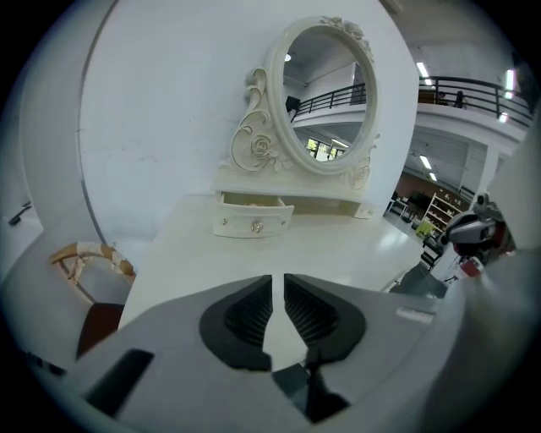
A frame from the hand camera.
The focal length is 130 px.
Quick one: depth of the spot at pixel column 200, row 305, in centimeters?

6.1cm

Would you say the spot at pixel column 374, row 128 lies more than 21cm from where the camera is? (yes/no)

yes

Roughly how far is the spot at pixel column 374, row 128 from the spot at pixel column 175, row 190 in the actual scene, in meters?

0.925m

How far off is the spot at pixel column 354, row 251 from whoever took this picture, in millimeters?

333mm

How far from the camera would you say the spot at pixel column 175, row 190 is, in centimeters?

39.5cm

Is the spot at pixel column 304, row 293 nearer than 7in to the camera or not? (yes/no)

yes

